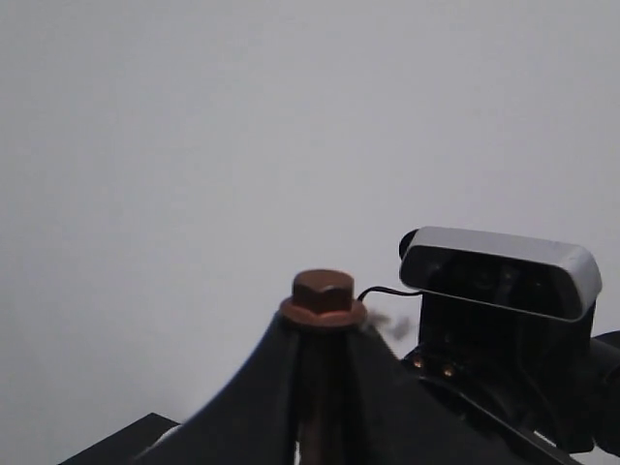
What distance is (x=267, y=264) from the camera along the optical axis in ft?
2.23

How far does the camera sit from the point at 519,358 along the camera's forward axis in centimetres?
20.4

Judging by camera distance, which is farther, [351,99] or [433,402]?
[351,99]

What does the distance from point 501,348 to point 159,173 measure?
607 mm

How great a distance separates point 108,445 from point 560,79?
763 millimetres

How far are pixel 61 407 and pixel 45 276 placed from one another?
0.798 feet

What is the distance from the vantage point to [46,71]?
751mm

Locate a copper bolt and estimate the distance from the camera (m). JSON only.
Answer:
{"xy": [322, 294], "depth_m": 0.102}

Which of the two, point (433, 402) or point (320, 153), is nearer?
point (433, 402)

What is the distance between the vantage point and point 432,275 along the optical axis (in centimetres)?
20.7

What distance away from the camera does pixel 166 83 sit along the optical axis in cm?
68.1

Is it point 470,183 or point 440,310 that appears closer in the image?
point 440,310

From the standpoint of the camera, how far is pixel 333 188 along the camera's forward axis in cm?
62.4

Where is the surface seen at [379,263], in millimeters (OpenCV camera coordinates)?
(89, 67, 620)

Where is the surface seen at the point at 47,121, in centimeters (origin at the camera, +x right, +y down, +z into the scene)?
(-41.8, -14.3, 76.8)

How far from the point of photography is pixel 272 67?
24.42 inches

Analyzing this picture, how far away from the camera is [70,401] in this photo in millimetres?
860

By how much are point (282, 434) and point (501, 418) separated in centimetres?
12.1
